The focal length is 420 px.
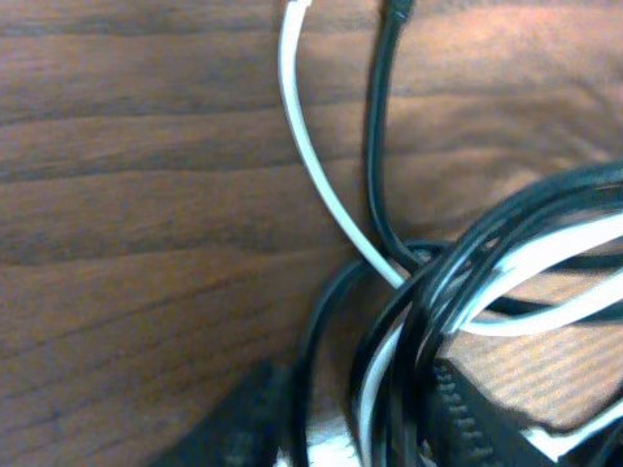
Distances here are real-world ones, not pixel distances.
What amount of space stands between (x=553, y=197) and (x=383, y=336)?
5.0 centimetres

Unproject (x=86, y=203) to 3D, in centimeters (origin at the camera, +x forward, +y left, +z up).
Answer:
(9.3, 4.7, 0.6)

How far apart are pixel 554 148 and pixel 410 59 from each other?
5.0 centimetres

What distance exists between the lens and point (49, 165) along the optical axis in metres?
0.092

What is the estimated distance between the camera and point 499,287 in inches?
3.56

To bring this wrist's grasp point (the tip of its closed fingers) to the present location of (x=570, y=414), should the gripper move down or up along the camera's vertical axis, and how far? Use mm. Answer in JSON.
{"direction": "down", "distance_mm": 18}

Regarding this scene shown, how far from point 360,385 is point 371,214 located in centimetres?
4.1

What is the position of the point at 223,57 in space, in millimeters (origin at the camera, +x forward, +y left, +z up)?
(99, 20, 40)

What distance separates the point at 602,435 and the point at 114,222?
141 mm

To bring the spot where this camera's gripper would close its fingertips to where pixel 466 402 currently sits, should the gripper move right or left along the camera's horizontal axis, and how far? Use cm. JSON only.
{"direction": "right", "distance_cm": 1.7}

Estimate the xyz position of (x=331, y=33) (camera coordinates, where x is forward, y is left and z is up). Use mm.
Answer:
(104, -5, 50)

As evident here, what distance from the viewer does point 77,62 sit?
0.094m

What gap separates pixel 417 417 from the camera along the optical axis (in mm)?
91

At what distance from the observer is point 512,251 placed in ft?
0.296

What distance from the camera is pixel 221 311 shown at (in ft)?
0.321

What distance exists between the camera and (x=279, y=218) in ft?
0.331

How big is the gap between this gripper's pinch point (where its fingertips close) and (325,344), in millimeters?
12

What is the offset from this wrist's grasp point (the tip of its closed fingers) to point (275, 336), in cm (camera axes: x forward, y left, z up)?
(0.5, 1.7, 1.0)

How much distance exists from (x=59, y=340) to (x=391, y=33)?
104 millimetres

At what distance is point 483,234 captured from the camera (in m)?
0.090

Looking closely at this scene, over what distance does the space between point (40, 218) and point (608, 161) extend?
0.149 m

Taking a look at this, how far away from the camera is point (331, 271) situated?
10.3 cm
